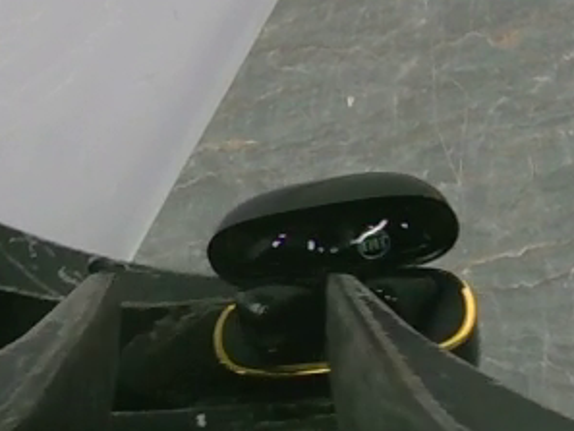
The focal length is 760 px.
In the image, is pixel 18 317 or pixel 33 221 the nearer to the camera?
pixel 18 317

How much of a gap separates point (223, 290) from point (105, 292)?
0.048 m

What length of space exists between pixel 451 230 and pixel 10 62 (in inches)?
21.98

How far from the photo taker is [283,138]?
0.629m

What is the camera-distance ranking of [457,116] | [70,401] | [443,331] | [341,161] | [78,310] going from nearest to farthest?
[70,401], [78,310], [443,331], [457,116], [341,161]

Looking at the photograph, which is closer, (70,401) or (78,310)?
(70,401)

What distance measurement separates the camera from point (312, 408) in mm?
156

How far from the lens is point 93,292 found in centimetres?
13.1

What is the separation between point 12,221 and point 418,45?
0.376m

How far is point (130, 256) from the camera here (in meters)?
0.680

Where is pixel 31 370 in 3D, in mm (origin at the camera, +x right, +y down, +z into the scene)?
(-33, 20, 96)

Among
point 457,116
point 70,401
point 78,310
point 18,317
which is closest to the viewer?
point 70,401

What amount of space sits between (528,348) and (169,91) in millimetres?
457

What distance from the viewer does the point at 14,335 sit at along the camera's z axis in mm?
175

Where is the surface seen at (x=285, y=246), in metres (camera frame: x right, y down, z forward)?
(-0.001, 0.007, 0.162)

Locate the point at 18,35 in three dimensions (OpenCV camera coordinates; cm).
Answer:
(-23.0, -15.4, 62.7)

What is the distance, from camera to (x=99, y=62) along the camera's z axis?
688 millimetres

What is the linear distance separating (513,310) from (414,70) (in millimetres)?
219

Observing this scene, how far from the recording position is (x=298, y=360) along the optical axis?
16.3 cm

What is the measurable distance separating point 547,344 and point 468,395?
13.96 inches

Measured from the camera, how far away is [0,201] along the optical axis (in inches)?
25.26

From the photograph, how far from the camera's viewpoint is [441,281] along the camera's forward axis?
15.7cm

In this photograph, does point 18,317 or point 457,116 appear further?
point 457,116
